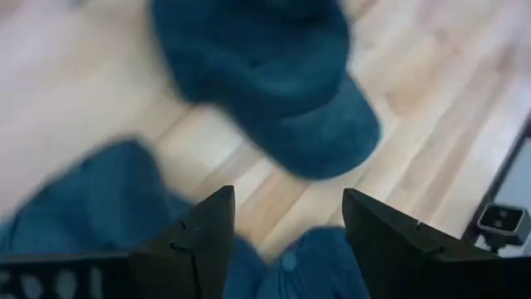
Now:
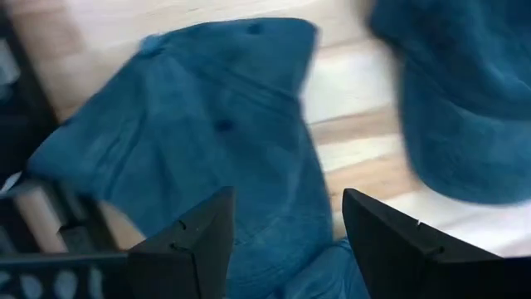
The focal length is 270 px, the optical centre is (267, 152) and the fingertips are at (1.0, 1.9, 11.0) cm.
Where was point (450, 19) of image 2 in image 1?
[227, 72]
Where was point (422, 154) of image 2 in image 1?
[291, 160]
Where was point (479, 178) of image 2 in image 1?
[332, 154]
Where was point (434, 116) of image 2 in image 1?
[273, 133]
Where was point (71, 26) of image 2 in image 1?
out of view
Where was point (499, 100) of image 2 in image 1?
[297, 101]
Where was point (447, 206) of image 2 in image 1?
[338, 183]
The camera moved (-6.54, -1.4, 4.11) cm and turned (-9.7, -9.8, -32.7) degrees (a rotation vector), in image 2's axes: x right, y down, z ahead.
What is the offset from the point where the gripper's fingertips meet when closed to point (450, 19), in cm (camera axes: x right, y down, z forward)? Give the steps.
In image 1: (227, 72)
Lens distortion: small
Without the rotation = (227, 72) rotated by (9.7, 9.8, 32.7) degrees = (336, 24)
Parallax in x = 336 - 450 = -114 px
Pixels from centre = 336 - 267 = 69 px
Depth = (focal length * move right - pixels from centre * move ahead) / parallax = (270 * (-6.54) - 69 * 4.11) / (-114) = (-1765.8 - 283.59) / (-114) = -2049.39 / (-114) = 18.0 cm
Right of the camera ~ 12.4 cm
Down from the camera ~ -9.0 cm
Offset = (right, down, depth) - fingertips = (12.4, -9.0, 18.0) - (1.0, 1.9, 11.0) = (11.4, -10.9, 7.0) cm
Would the fingertips close on that exact spot? no
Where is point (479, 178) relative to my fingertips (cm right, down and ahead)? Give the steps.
In image 1: (332, 154)
Lens distortion: small
Without the rotation = (332, 154) rotated by (9.7, 9.8, 32.7) degrees = (382, 160)
Parallax in x = 382 - 479 = -97 px
Pixels from centre = 382 - 267 = 115 px
Depth = (focal length * move right - pixels from centre * move ahead) / parallax = (270 * (-6.54) - 115 * 4.11) / (-97) = (-1765.8 - 472.65) / (-97) = -2238.45 / (-97) = 23.1 cm
Right of the camera ~ 18.4 cm
Down from the camera ~ 2.3 cm
Offset = (right, down, depth) - fingertips = (18.4, 2.3, 23.1) - (1.0, 1.9, 11.0) = (17.4, 0.4, 12.1) cm
Would the fingertips close on that exact spot? no
